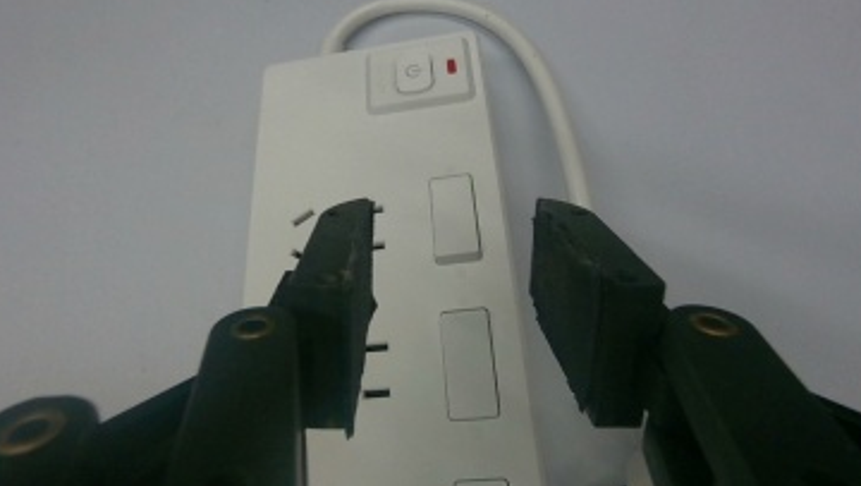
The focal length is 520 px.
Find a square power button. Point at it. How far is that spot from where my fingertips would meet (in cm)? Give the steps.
Where the fingertips would meet: at (449, 240), depth ≈ 11.2 cm
Square power button: at (417, 73), depth ≈ 19.0 cm
Forward = object depth - fingertip depth = 19.0 - 11.2 = 7.8 cm
Right of the fingertips ≈ -0.5 cm
Down from the fingertips ≈ -5.6 cm
Distance = √(forward² + right² + down²) = √(7.8² + (-0.5)² + (-5.6)²) = 9.6 cm
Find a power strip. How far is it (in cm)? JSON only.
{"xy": [376, 132], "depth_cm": 18.4}
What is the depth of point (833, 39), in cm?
19.3
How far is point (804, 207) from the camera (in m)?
0.169
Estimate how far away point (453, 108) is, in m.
0.183
